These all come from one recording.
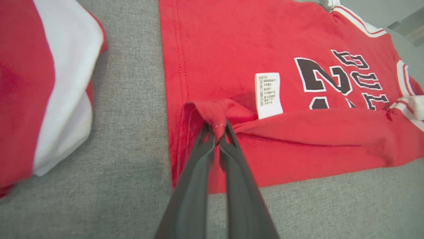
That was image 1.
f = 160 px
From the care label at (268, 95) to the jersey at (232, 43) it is 2.8 in.
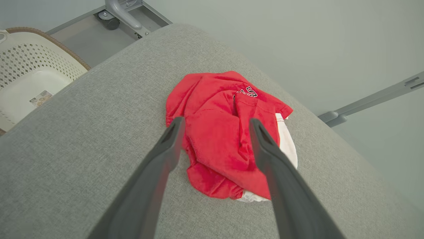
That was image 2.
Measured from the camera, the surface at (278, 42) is 21.6 in away.
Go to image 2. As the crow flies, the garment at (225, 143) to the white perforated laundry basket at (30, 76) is 25.4 in.
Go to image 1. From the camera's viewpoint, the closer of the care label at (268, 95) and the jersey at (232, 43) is the care label.
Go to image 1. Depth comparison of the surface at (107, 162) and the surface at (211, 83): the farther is the surface at (211, 83).
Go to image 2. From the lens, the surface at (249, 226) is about 8.1 in away.
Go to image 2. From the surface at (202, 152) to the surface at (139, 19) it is 28.7 in.
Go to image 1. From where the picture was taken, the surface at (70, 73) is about 3.4 in away.
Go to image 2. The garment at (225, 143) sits 7.7 in from the camera.
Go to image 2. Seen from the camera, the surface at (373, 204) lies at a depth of 12.2 in.
